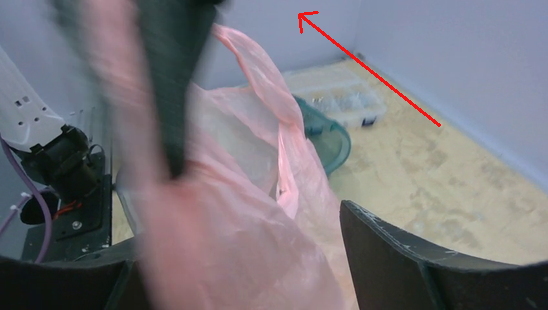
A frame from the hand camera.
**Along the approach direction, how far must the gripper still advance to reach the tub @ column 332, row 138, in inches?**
~11.5 in

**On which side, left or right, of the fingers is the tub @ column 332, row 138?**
Right

